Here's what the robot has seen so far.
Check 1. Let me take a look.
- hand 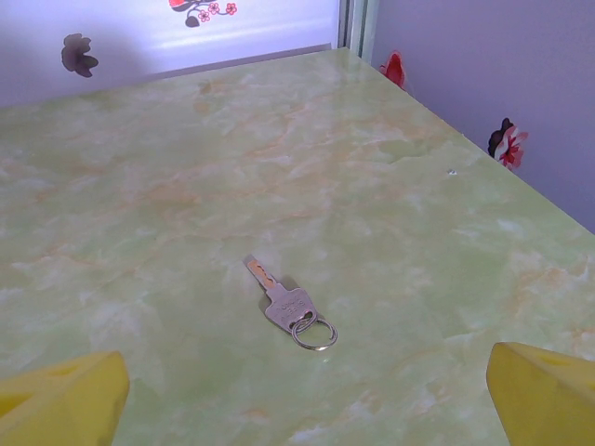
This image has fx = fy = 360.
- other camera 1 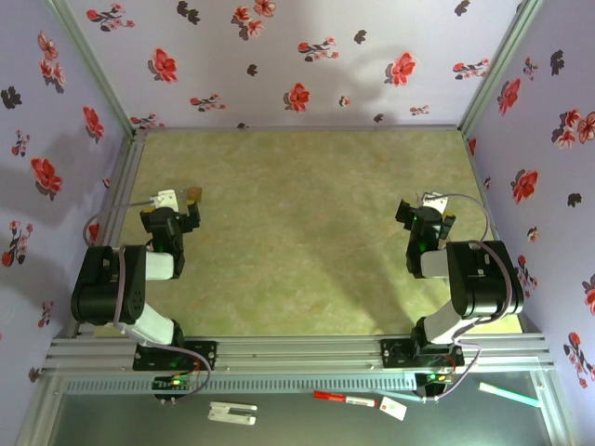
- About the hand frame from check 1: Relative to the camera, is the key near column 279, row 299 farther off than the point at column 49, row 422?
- Yes
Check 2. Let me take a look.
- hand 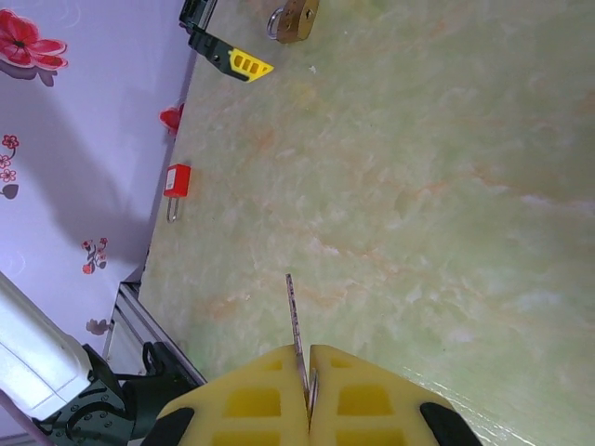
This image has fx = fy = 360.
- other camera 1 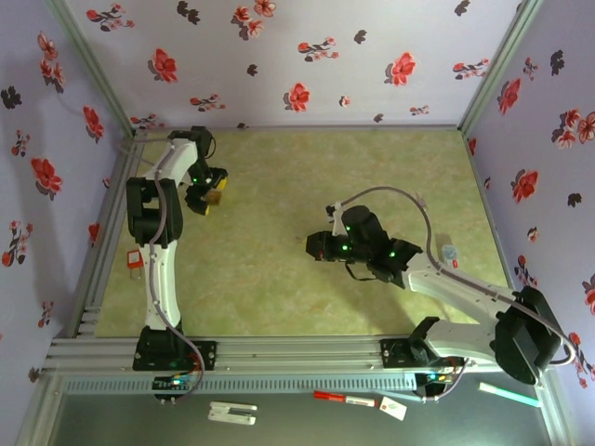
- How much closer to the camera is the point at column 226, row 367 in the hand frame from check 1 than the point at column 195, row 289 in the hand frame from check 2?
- 30.1cm
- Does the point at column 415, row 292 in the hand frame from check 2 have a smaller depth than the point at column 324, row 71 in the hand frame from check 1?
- Yes
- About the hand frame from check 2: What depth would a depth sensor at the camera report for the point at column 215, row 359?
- 40.4cm
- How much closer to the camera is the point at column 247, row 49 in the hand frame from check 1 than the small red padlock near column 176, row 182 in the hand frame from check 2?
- 9.2cm
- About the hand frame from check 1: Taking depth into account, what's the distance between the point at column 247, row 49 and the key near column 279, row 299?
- 35.0cm
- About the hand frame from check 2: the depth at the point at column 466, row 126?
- 23.7cm
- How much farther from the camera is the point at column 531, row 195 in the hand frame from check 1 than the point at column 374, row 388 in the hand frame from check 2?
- 17.6cm
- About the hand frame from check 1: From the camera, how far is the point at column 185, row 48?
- 40.3cm
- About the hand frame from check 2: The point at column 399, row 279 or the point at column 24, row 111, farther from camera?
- The point at column 24, row 111
